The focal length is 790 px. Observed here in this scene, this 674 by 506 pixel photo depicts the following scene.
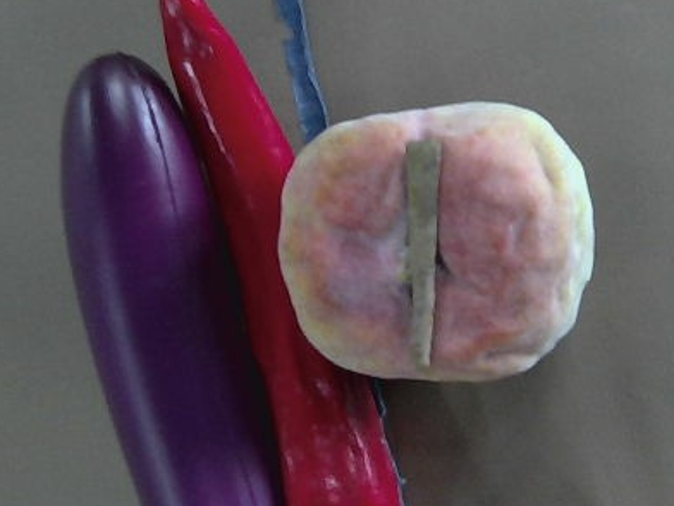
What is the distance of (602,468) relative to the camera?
23.1cm

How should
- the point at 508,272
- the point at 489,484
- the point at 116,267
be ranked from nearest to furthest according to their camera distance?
the point at 508,272 < the point at 116,267 < the point at 489,484

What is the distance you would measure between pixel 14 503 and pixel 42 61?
0.146 meters

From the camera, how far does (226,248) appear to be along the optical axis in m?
0.228

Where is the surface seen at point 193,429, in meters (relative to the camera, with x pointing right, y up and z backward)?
(-0.038, -0.046, -0.216)

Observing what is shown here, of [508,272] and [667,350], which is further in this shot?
[667,350]

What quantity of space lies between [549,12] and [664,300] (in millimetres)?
91

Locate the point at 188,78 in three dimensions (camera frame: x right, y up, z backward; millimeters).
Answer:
(-41, 48, -221)

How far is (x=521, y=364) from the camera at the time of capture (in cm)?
18.3

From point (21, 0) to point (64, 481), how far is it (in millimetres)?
159

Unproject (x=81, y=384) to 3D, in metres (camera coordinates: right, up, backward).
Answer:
(-0.082, -0.042, -0.267)

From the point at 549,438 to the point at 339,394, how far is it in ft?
0.212

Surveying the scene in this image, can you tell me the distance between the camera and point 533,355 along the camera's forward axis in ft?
0.598

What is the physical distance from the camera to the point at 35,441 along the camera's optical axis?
0.888ft

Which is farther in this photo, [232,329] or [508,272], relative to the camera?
[232,329]

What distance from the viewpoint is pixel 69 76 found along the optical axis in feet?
0.871

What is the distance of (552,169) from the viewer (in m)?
0.174

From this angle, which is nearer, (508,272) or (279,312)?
(508,272)

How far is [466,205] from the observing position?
171 mm

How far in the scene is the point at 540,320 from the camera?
17.4cm

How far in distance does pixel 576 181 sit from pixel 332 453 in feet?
0.321

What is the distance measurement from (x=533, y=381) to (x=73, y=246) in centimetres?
13.6

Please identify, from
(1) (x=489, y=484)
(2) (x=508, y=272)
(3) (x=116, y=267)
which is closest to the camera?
(2) (x=508, y=272)
